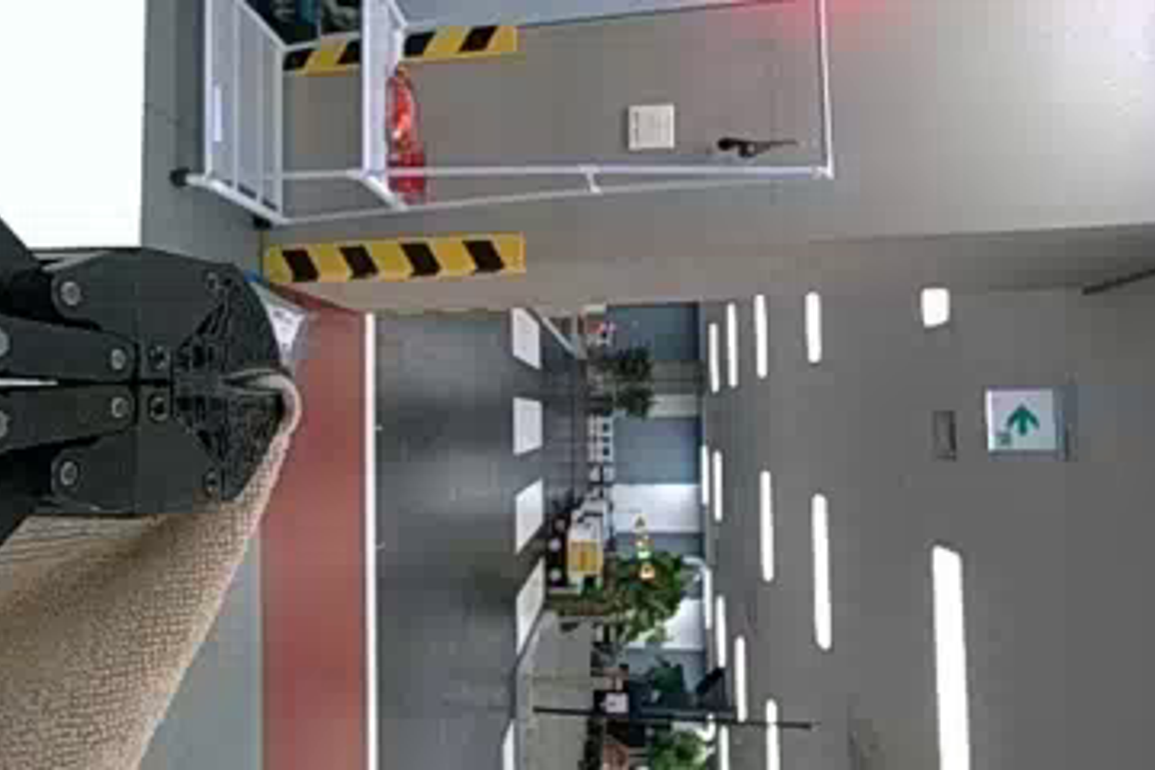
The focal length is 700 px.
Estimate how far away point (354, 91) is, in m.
2.062
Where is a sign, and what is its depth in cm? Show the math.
Location: (1021, 409)
Endpoints: (1023, 389), (1023, 450)
Size in the image = 450 - 389 = 61 px
Actual size ≈ 22.5 cm
Depth = focal length × actual size / size in the image = 700 × 22.5 / 61 = 258.2 cm
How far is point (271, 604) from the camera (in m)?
2.120
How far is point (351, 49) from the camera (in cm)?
206.1
